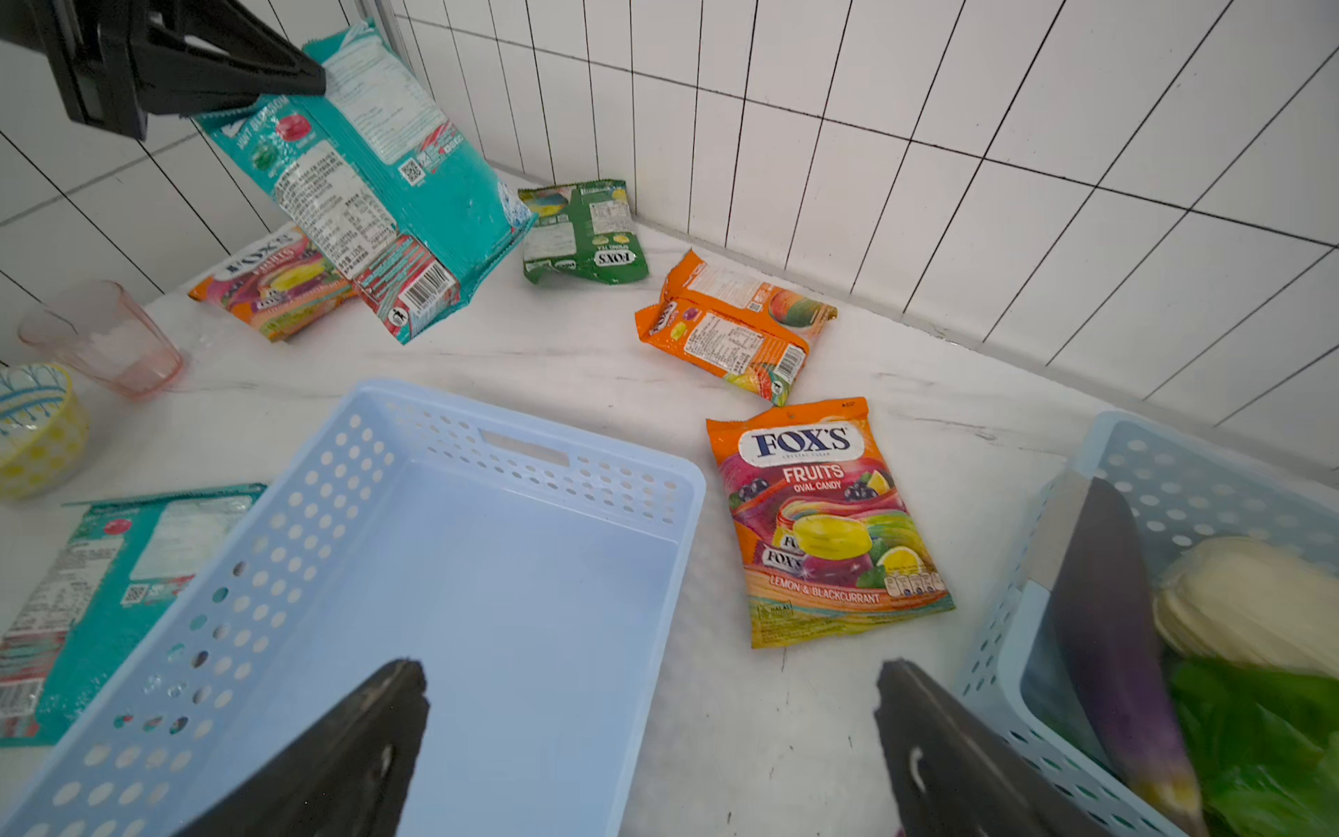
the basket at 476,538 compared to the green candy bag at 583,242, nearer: The basket.
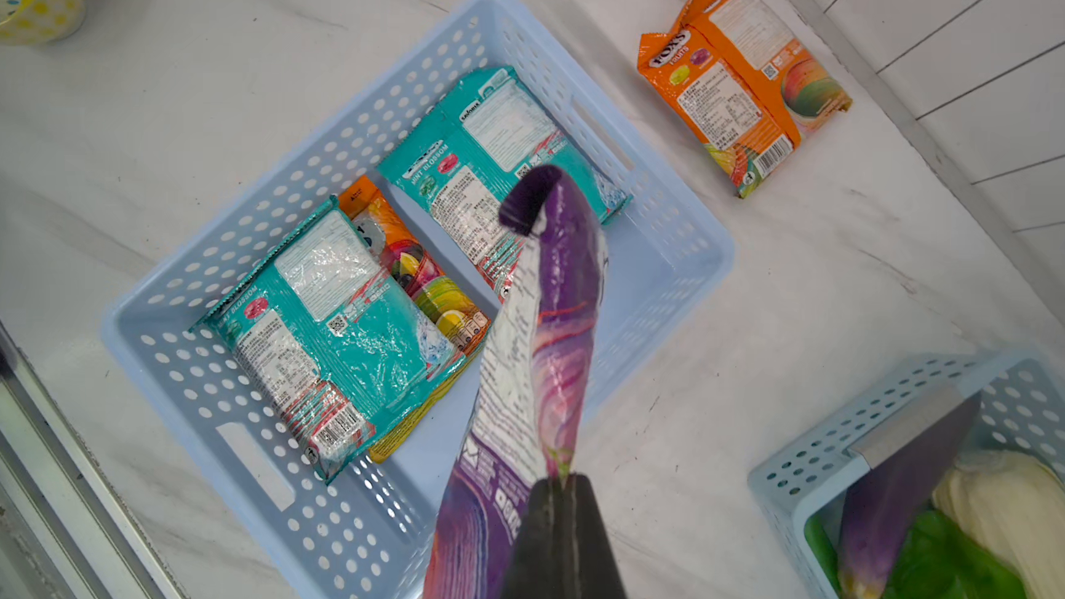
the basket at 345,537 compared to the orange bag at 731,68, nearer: The basket.
